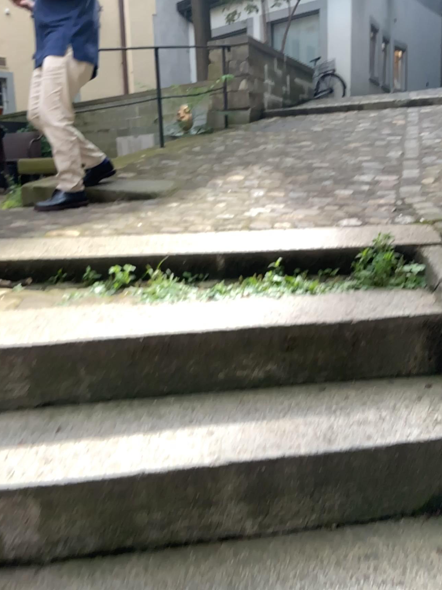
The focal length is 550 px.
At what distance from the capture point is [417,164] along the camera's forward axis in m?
2.99

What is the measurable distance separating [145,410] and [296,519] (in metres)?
0.41

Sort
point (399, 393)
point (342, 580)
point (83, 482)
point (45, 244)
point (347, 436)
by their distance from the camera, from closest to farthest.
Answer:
point (342, 580) → point (83, 482) → point (347, 436) → point (399, 393) → point (45, 244)

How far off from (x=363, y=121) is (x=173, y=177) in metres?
2.08

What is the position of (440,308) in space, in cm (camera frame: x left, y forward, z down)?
(-60, 151, 4)

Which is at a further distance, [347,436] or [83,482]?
[347,436]

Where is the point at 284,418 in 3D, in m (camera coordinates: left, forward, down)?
(-0.14, 1.20, 0.27)

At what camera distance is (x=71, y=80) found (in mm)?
2944

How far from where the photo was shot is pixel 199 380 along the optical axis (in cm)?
141

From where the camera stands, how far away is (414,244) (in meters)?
1.86

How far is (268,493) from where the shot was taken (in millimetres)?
1115

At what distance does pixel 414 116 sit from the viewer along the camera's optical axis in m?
4.49

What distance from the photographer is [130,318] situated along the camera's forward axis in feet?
4.59

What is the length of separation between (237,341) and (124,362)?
0.94ft

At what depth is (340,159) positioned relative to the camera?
3298 mm

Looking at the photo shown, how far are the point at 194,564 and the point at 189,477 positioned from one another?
0.51 ft

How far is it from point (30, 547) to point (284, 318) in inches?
30.1

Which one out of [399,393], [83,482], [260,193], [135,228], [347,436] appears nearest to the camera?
[83,482]

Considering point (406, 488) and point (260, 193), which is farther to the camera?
point (260, 193)

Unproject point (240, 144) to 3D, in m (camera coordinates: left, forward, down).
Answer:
(-0.15, 4.18, -1.15)

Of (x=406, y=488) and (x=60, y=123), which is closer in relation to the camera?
(x=406, y=488)

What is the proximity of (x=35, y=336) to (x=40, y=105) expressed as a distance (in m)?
2.08

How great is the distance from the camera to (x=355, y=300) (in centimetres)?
153
